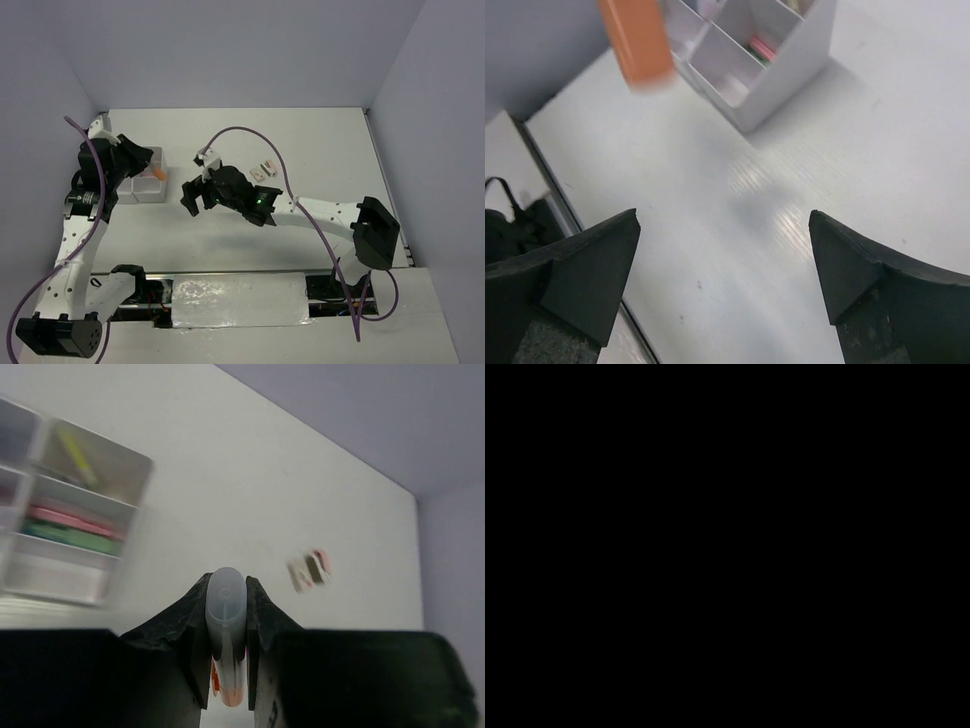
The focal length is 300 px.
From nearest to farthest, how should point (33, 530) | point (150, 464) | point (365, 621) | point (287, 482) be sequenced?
point (150, 464) → point (33, 530) → point (287, 482) → point (365, 621)

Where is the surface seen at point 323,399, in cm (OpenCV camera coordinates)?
(16.2, -30.0, 59.4)

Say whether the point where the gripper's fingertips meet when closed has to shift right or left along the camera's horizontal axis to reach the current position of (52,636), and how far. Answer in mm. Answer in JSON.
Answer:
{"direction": "left", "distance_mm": 16}

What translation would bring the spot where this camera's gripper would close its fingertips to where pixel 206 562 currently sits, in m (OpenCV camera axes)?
(-0.049, 0.005, 0.308)

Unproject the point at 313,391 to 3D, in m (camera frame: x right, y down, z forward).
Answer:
(0.139, -0.309, 0.578)

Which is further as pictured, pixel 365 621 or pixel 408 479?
pixel 408 479

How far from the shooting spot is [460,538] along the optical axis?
81.2cm

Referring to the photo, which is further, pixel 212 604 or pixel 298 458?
pixel 298 458

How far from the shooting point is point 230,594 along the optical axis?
0.108 metres

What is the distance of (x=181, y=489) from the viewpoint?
1.498ft

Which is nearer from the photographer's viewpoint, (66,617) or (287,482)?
(66,617)

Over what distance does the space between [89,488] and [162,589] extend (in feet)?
0.532

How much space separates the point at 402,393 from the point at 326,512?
26.2 cm

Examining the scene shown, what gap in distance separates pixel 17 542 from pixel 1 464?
98 millimetres

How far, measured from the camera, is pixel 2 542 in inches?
9.77

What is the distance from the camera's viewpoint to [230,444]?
1.728ft

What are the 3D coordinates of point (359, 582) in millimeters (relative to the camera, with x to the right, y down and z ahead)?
(261, 77, 667)

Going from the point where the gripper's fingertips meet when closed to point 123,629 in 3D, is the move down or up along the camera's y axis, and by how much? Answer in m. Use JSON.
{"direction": "down", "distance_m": 0.086}

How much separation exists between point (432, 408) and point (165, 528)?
568 mm

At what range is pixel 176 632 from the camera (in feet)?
0.252

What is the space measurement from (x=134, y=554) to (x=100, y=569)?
0.157 ft

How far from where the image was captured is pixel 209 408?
515 mm

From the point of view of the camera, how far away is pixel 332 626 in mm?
592

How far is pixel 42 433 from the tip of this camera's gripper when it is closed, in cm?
21.8

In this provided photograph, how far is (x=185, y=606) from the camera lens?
9.9cm

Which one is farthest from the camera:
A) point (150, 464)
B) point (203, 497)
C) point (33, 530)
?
point (203, 497)

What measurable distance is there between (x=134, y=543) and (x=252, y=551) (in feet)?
0.636
